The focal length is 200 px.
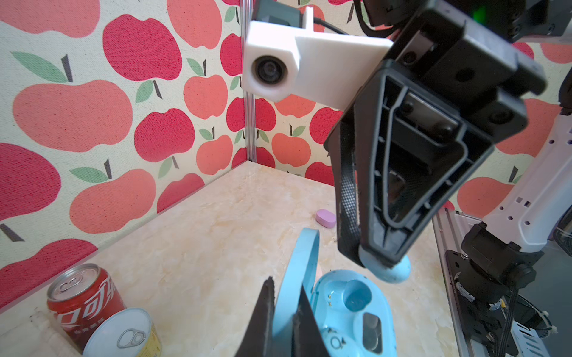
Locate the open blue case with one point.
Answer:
[340,311]

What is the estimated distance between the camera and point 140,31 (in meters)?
0.481

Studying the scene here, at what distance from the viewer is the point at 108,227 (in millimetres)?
503

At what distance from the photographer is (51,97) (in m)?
0.377

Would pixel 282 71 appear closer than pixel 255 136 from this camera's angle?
Yes

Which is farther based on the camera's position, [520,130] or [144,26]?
[144,26]

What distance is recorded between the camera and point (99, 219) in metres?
0.482

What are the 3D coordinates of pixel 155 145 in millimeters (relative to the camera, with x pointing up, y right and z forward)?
(77, -359, 566)

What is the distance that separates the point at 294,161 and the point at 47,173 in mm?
707

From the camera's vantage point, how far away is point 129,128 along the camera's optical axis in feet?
1.646

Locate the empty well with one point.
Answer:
(358, 298)

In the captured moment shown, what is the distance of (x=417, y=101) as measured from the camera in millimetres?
95

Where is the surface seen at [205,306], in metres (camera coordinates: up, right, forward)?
(-0.227, -0.140, 0.367)

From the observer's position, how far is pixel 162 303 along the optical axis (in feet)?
1.212

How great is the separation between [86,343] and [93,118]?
399mm

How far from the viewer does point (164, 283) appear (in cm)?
40.0

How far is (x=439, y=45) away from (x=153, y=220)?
25.65 inches

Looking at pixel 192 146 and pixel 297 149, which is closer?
pixel 192 146

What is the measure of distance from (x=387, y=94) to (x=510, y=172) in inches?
28.86
